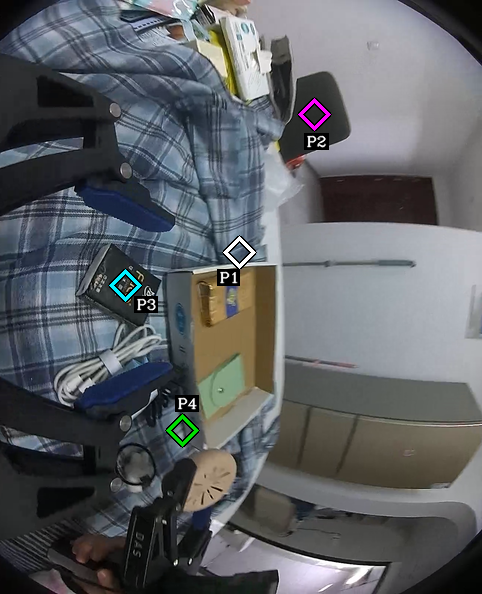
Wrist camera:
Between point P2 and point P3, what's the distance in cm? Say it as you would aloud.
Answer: ninety centimetres
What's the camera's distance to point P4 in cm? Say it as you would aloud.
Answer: twenty-seven centimetres
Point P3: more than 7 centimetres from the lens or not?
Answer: yes
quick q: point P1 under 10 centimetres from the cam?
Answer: no
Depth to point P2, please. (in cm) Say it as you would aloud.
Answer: sixty-one centimetres
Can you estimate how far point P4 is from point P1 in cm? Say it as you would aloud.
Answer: twenty-six centimetres
